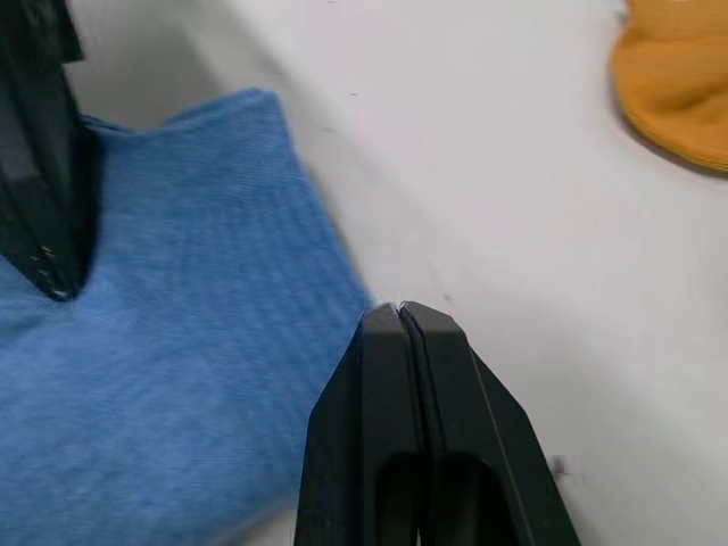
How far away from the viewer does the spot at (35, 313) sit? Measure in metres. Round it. 0.10 m
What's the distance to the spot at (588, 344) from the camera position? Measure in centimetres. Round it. 12 cm
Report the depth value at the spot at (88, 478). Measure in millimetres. 86 mm
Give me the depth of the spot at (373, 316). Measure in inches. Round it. 3 in
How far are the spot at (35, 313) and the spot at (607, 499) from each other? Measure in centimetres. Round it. 14 cm
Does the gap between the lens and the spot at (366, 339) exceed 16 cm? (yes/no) No
